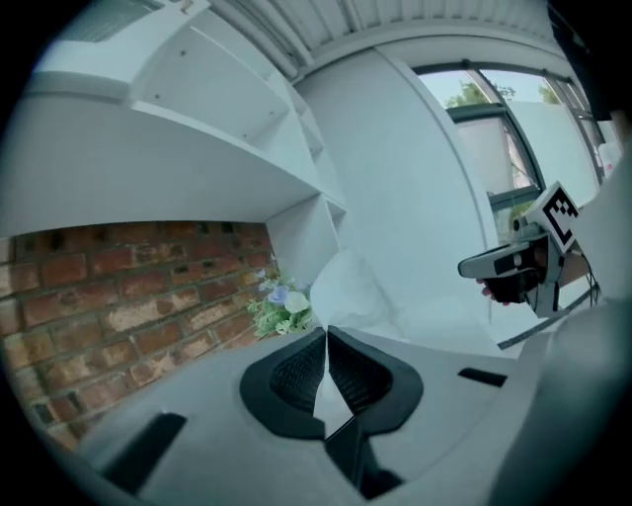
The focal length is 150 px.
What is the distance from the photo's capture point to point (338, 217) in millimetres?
643

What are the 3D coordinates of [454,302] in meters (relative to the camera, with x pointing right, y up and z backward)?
(0.589, -0.214, -0.500)

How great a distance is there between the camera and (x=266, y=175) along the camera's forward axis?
237 mm

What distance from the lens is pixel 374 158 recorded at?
70.2 cm

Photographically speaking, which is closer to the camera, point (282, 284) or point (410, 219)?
point (282, 284)

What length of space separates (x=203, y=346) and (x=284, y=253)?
13.51 inches

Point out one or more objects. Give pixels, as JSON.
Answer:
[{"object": "tissue", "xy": [351, 288]}]

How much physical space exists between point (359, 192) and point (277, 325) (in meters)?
0.761

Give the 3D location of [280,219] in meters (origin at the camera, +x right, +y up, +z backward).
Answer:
(-0.121, 0.107, -0.457)

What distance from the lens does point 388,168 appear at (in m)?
0.689

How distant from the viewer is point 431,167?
604mm

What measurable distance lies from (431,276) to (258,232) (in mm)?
875

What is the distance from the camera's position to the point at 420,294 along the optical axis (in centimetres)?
72.7

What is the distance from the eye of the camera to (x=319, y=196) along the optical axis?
0.394 meters

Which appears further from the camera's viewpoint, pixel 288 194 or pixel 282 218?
pixel 282 218

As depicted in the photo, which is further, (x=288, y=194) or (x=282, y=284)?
(x=288, y=194)

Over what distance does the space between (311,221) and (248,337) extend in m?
0.394

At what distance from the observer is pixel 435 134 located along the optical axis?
21.65 inches
